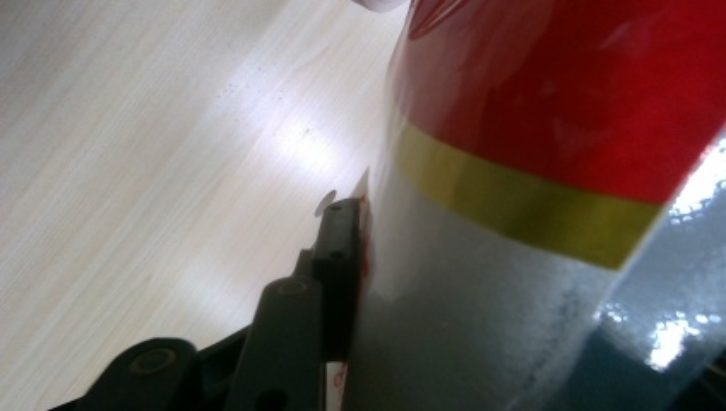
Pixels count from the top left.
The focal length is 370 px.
Is distance camera to point (163, 120) smaller than 0.1 metres? True or false?
false
Distance between point (161, 120) and point (62, 386) please
(Unit: meters)
Roughly 0.229 metres.
Distance from point (60, 103) to point (23, 47), in meters?
roughly 0.027 metres
how far apart point (163, 120) and point (146, 23)
(Unit: meters)
Somewhere around 0.056 metres.
What's the range from the camera to point (146, 23), in meters?
0.165 metres, roughly.
Is point (161, 120) out past 0.15 metres from the camera? True or false?
true
Is point (23, 47) more remote from the camera than point (62, 386)? True or false?
false
